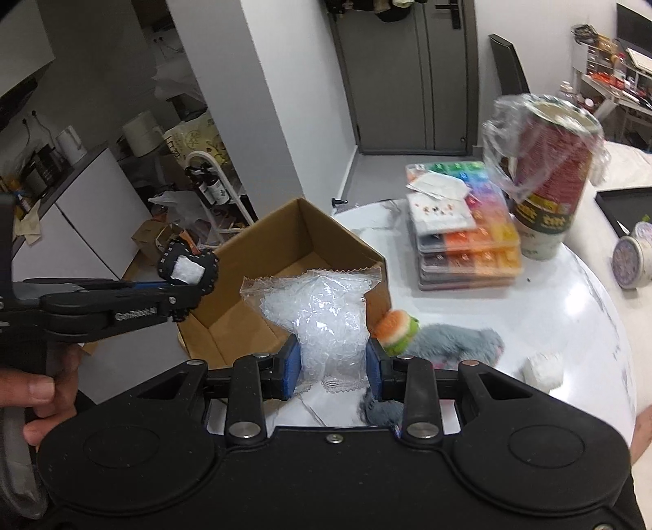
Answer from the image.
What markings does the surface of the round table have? It is white with thin grey marble-like veins.
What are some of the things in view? There is a cardboard box, a clear plastic packet, a large canister, a stack of colourful cases and a grey fuzzy item.
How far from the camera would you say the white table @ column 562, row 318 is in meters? 0.29
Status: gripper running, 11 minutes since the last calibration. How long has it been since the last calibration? It has been 11 minutes since the last calibration.
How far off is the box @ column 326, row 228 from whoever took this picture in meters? 0.35
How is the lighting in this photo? Bright on the right, dimmer on the left
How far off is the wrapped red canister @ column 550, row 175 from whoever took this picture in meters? 0.26
